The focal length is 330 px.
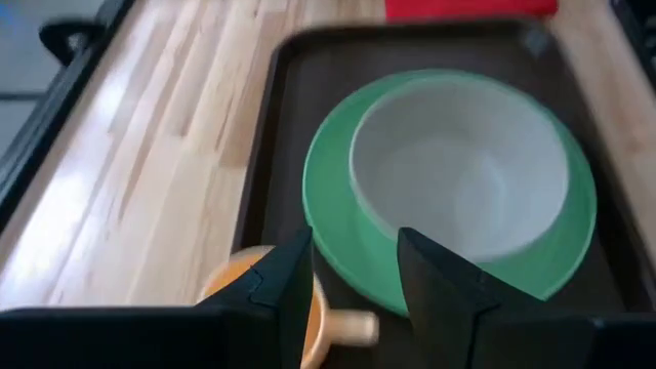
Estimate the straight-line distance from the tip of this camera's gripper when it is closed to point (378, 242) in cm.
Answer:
20.6

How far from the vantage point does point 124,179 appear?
39.0 centimetres

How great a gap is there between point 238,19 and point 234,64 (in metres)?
0.101

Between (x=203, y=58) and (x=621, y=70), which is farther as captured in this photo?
(x=203, y=58)

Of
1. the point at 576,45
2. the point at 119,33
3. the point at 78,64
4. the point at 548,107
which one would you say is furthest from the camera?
the point at 119,33

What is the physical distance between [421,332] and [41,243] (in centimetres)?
43.7

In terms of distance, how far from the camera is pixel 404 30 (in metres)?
0.441

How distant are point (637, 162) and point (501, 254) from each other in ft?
0.748

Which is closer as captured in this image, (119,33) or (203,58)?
(203,58)

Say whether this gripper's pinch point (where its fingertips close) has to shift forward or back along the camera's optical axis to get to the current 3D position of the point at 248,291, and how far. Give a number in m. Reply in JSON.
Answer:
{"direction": "back", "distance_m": 0.045}

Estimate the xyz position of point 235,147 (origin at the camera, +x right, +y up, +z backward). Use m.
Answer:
(-0.114, 0.048, -0.396)

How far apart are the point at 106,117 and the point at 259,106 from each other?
8.39 inches

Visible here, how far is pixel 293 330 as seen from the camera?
0.074 m

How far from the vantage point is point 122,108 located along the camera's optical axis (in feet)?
1.467

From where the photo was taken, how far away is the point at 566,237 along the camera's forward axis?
0.273m

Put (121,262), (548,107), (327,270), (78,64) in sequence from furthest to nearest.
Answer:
(78,64)
(548,107)
(121,262)
(327,270)

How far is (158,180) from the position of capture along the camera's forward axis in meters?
0.384

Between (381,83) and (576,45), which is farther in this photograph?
(576,45)

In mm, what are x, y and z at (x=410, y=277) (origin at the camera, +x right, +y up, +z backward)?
(22, -25, -93)

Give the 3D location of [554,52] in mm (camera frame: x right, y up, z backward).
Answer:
(263, 158, -387)

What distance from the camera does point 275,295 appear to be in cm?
6.3

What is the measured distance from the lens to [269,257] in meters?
0.081

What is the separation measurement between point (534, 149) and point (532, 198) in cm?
4.3

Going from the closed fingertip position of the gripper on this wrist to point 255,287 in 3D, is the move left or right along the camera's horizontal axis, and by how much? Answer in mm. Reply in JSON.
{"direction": "left", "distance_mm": 25}

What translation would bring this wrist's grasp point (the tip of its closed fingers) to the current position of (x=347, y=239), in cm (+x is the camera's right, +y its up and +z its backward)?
(0.6, -2.8, -19.4)

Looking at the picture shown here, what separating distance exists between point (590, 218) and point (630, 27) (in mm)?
326

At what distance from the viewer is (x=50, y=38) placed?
494 millimetres
